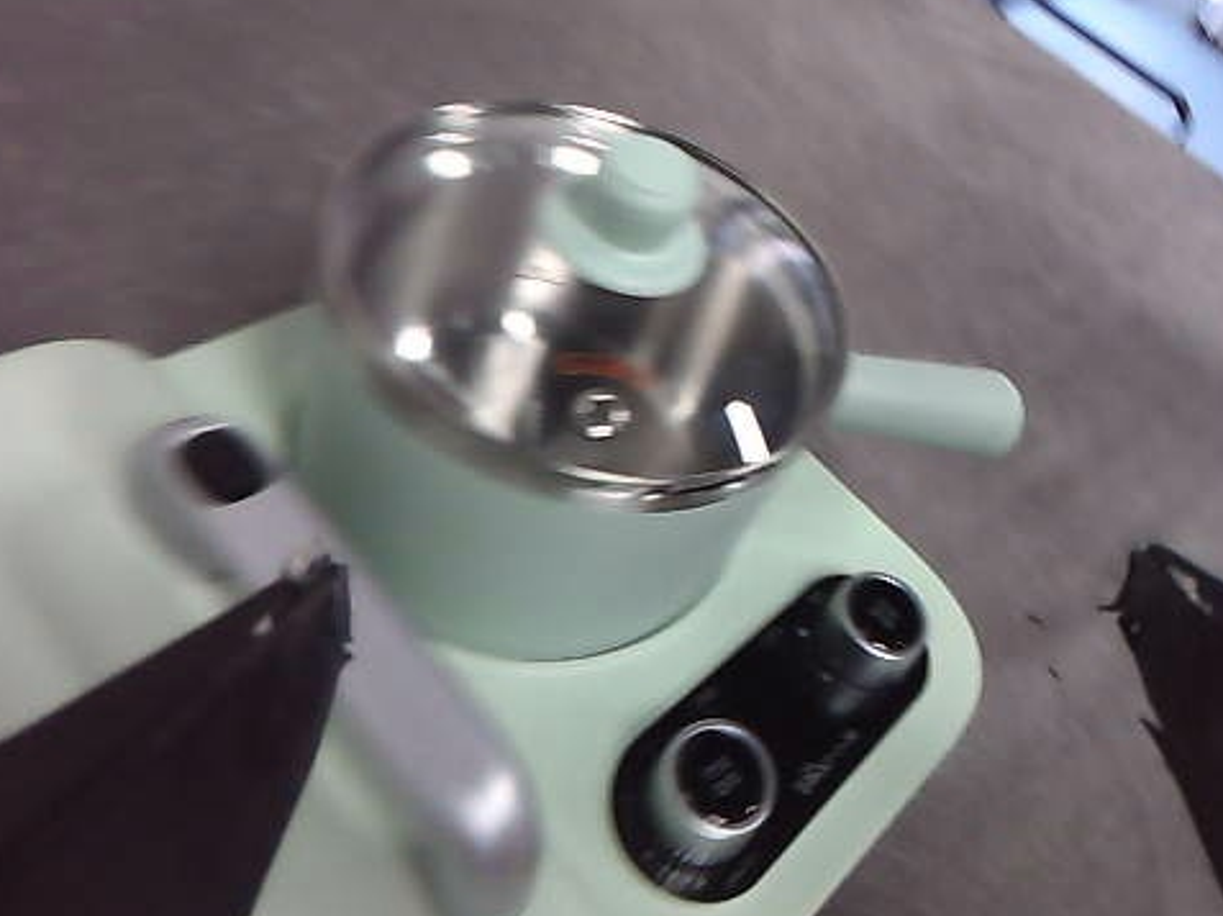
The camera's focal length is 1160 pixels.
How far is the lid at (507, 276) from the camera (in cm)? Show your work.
Physical span ≈ 15.4 cm
Edge pixels: (328, 216), (837, 386)
Span in pixels = sqrt((837 - 328)^2 + (386 - 216)^2) = 537 px
Depth = focal length * physical span / span in pixels = 1160 * 15.4 / 537 = 33.3 cm
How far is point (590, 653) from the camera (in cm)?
35.9
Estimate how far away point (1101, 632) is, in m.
0.51
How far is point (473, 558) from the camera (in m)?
0.32
